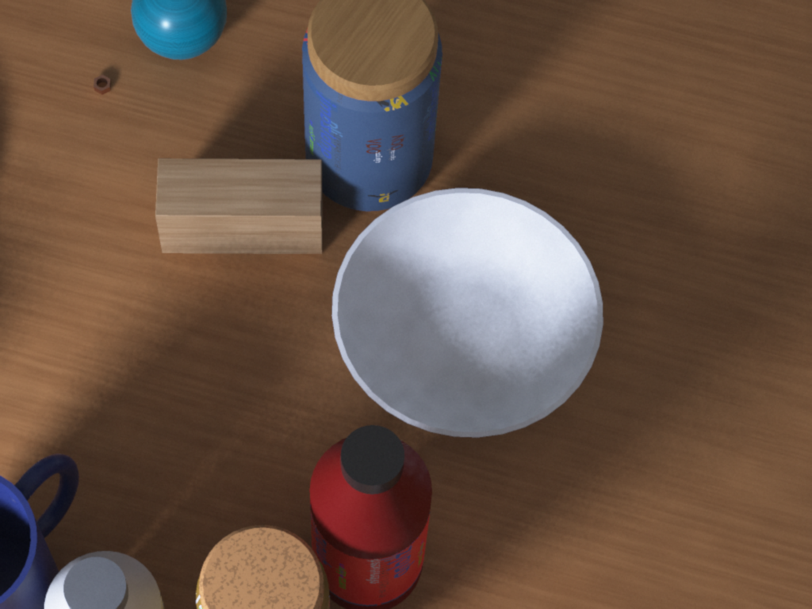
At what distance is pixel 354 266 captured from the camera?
1148mm

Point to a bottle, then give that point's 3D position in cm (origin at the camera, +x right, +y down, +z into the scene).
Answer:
(370, 518), at (-1.7, 10.2, 97.9)

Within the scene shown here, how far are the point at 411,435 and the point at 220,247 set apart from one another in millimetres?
156

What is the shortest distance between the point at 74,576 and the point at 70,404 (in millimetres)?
181

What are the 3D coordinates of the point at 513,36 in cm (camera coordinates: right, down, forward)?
(6.6, -16.4, 124.9)

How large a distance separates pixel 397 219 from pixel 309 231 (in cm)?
5.0

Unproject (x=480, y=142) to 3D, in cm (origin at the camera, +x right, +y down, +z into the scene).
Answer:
(4.5, -9.7, 121.9)

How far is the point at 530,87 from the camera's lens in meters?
1.24

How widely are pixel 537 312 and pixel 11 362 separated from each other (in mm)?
300

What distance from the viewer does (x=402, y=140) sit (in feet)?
3.68

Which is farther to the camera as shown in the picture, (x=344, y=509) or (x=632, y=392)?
(x=632, y=392)

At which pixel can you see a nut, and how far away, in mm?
(100,80), 1225 mm

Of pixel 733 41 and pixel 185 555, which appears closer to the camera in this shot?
pixel 185 555

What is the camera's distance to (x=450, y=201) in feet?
3.82

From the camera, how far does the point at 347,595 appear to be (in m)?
1.08

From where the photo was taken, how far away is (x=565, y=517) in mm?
1127

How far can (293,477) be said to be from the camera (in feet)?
3.71

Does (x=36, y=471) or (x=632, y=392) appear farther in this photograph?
(x=632, y=392)

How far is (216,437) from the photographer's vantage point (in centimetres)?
114.0
